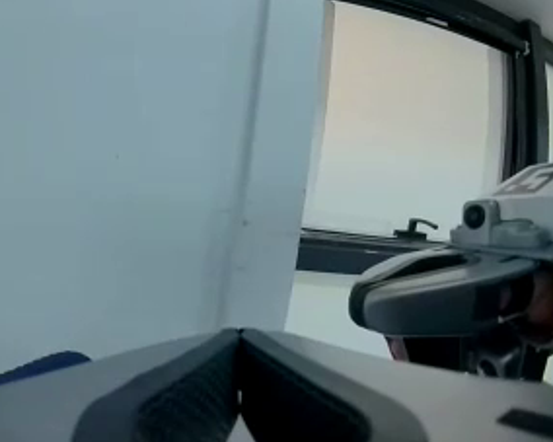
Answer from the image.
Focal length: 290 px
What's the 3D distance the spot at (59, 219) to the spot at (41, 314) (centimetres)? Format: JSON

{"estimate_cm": 18.5}

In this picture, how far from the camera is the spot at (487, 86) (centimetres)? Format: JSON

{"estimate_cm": 88.7}

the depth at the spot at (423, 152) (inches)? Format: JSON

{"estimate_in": 34.3}

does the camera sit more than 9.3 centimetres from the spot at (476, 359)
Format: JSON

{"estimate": true}

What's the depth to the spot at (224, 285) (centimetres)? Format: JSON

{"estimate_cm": 46.0}

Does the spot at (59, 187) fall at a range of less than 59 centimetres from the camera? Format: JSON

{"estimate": true}

